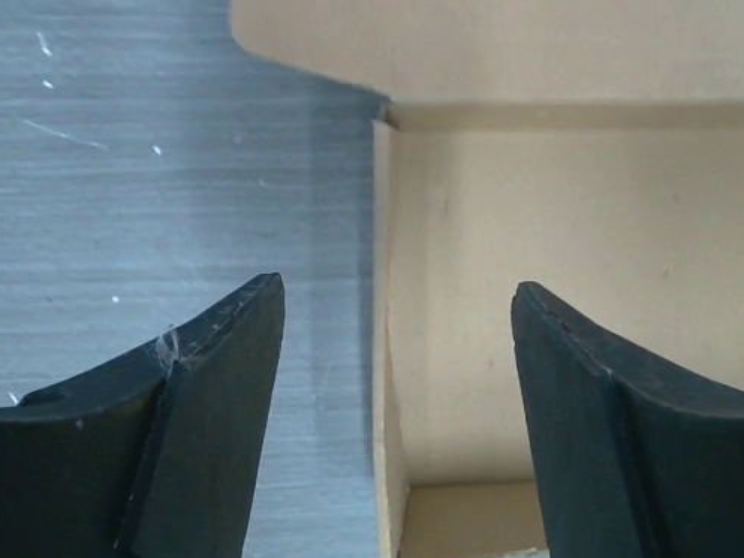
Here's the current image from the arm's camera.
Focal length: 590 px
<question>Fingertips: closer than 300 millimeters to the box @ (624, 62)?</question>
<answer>Yes</answer>
